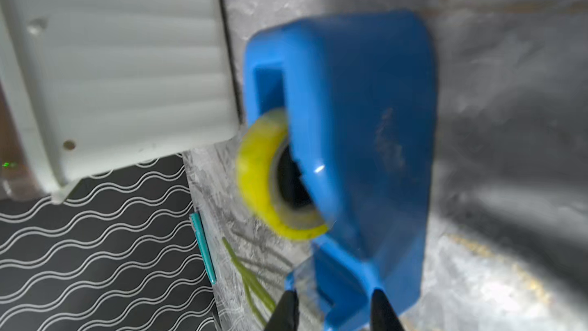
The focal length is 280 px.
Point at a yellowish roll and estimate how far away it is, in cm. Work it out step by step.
Pixel: (274, 193)
Edge pixels: (253, 124), (294, 239)
Size in pixels = √((294 − 253)² + (239 − 124)²) = 122 px
Actual size ≈ 3.9 cm
Depth = focal length × actual size / size in pixels = 280 × 3.9 / 122 = 9.0 cm
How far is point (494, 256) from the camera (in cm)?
9.3
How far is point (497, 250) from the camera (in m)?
0.092
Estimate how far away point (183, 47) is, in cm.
21.0
